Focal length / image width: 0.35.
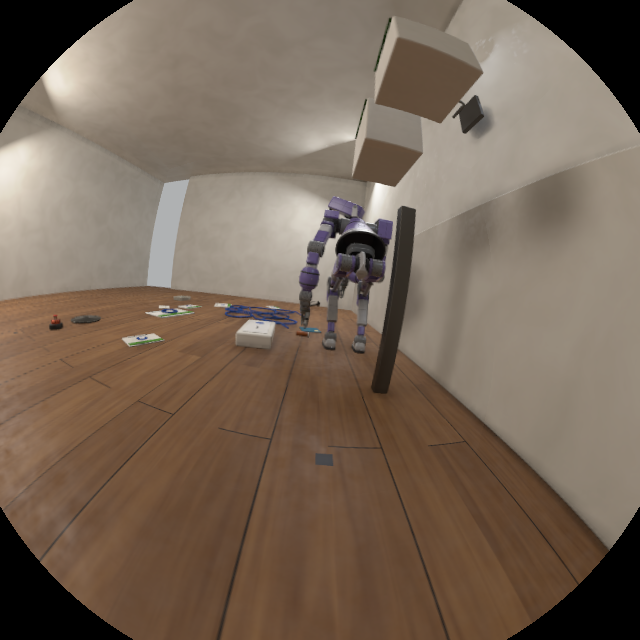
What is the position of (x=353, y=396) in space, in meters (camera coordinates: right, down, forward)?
(0.122, 0.279, 0.775)

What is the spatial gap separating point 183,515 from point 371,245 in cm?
149.2

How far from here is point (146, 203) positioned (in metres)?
3.400

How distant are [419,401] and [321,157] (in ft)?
12.349

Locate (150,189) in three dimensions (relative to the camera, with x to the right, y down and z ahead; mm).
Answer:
(-3789, -2917, 3360)

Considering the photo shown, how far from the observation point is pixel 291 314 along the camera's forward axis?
8.513 ft

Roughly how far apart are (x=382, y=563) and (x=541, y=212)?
36.48 inches

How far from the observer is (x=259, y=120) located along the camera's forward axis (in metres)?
2.044

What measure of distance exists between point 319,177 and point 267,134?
151.4 centimetres

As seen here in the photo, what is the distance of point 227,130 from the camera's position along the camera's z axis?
220.5 cm

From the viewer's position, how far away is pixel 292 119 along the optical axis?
2042mm

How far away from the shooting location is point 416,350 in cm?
125.7

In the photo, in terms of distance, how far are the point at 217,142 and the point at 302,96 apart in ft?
5.669

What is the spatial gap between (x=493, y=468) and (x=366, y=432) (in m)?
0.384

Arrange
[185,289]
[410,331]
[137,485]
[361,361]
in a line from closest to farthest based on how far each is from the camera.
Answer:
[137,485] → [361,361] → [410,331] → [185,289]

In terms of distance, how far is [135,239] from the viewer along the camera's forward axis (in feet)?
11.164

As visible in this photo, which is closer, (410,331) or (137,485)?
(137,485)

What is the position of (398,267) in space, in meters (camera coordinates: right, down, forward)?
(0.278, -0.186, 0.742)

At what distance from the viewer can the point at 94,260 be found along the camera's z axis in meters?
2.403

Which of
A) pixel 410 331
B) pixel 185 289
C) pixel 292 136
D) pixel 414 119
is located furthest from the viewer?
pixel 185 289

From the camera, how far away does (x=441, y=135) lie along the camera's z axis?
3.126 ft

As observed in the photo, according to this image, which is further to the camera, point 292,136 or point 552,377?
point 292,136

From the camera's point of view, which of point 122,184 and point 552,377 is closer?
point 552,377
